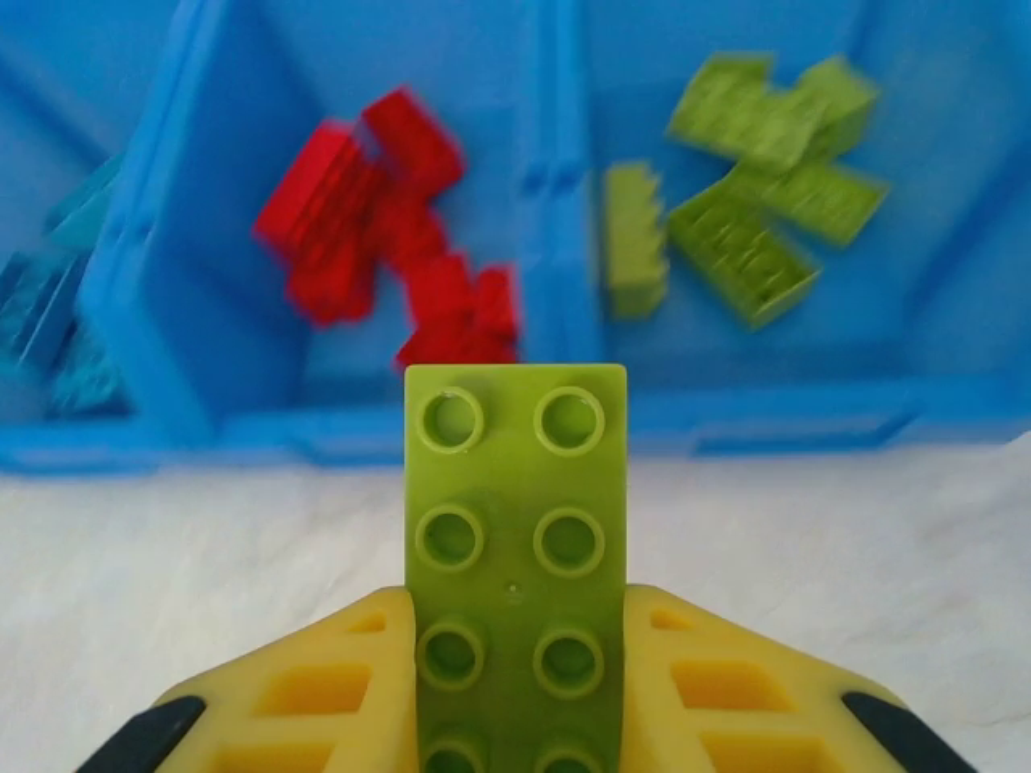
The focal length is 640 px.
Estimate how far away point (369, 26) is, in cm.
32.1
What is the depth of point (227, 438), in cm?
25.0
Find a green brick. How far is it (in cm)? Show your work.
Position in the image: (849, 95)
Opposite edges: (832, 56), (850, 148)
Apparent size = sqrt((850 - 832)^2 + (148 - 56)^2) = 94 px
True size ≈ 4.2 cm
Distance from the camera = focal length * true size / apparent size = 640 * 4.2 / 94 = 28.6 cm
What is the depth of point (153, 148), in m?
0.241
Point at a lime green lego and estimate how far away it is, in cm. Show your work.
Position in the image: (513, 446)
Opposite edges: (406, 569), (624, 569)
Apparent size = 624 - 406 = 218 px
True size ≈ 2.9 cm
Distance from the camera = focal length * true size / apparent size = 640 * 2.9 / 218 = 8.5 cm
